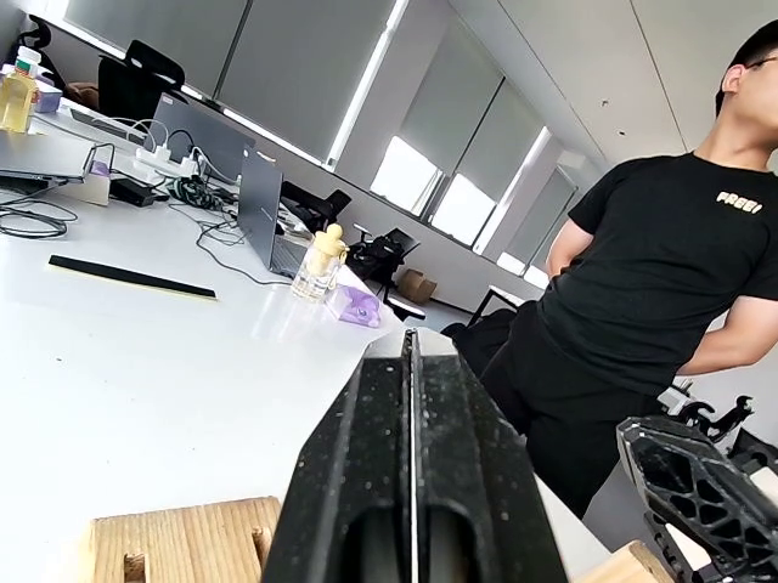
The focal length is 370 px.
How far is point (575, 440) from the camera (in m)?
0.838
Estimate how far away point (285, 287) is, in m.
0.862
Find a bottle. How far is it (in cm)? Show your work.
Pixel: (325, 255)
Endpoints: (305, 297), (339, 227)
Size in the image = √((339 - 305)² + (297 - 227)²) = 78 px
True size ≈ 18.0 cm
Distance from the camera = focal length · true size / size in the image = 370 · 18.0 / 78 = 85.4 cm
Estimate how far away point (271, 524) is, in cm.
30.2
